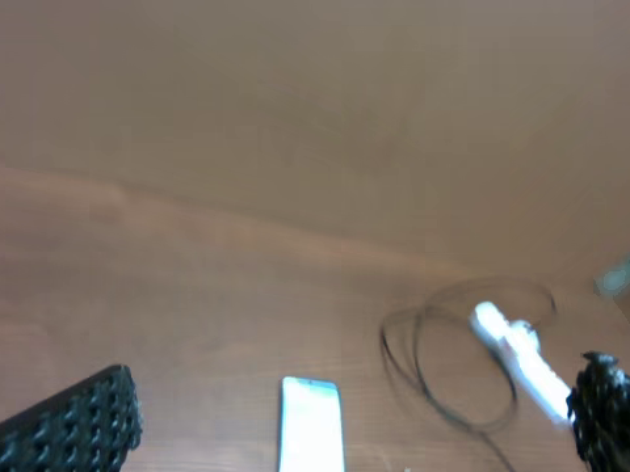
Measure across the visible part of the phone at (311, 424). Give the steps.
True size ~ 7.2 cm
Endpoints: (281, 424), (340, 424)
Size in the image = 340 - 281 = 59 px
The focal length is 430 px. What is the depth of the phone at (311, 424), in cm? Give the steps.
Distance = focal length * true size / size in the image = 430 * 7.2 / 59 = 52.5 cm
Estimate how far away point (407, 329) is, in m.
0.683
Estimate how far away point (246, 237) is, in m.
0.679
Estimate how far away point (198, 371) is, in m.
0.493
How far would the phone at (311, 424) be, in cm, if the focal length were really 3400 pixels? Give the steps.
Distance = focal length * true size / size in the image = 3400 * 7.2 / 59 = 414.9 cm
